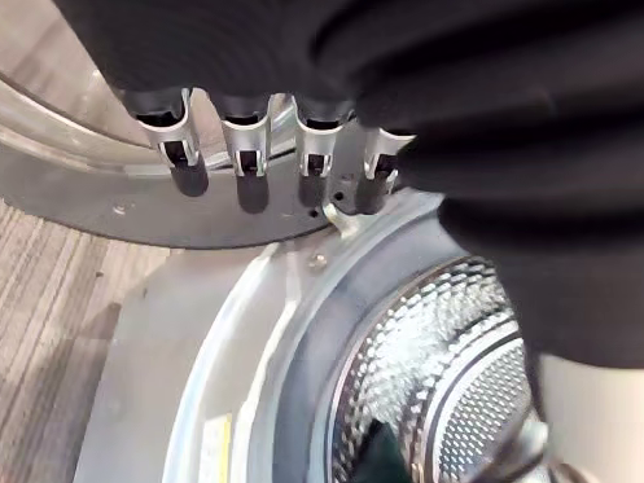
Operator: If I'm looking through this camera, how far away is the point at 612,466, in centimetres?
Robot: 13.6 cm.
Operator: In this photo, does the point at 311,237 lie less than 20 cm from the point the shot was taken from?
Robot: No.
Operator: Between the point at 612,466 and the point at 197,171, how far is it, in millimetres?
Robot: 190 mm.
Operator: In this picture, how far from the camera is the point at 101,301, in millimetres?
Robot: 483 mm.
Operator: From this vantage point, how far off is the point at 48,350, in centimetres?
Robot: 41.7 cm.
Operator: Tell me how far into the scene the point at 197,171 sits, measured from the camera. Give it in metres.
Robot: 0.162 m.
